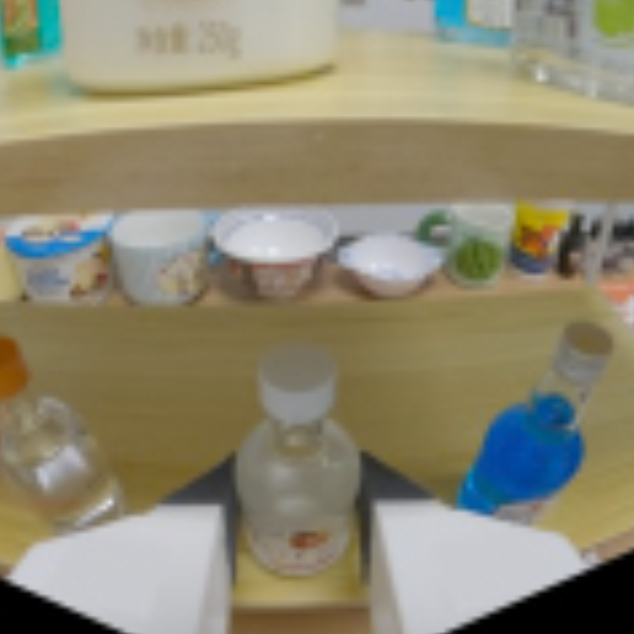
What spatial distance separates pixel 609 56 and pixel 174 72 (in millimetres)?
77

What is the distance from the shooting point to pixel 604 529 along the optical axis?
0.545 ft

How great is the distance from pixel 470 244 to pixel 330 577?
0.479m

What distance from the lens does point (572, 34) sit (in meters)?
0.066

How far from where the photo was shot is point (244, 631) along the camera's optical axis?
10.52 inches

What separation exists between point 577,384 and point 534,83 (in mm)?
89

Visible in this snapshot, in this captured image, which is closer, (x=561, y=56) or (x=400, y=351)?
(x=561, y=56)

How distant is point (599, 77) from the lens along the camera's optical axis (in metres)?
0.067

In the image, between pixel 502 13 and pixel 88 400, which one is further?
pixel 88 400

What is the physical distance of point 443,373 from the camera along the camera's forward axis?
0.256m

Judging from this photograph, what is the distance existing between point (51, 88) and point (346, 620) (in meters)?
0.338

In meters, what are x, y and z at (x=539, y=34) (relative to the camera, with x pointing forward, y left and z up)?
(0.072, -0.045, 0.053)

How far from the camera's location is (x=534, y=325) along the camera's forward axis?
0.286 meters

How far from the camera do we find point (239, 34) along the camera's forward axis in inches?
2.19

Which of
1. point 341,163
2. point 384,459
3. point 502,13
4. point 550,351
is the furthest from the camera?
point 550,351

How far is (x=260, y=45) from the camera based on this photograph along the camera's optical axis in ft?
0.190

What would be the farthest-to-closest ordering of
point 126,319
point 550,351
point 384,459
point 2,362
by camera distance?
point 126,319, point 550,351, point 384,459, point 2,362

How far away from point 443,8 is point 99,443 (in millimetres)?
250

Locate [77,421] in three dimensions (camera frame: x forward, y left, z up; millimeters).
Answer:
(148, 82, -40)

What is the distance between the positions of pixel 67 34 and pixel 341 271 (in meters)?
0.581

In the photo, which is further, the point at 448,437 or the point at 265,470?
the point at 448,437

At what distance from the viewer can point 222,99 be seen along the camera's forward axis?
0.057 m

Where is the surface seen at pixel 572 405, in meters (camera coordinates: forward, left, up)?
(0.131, -0.080, -0.031)
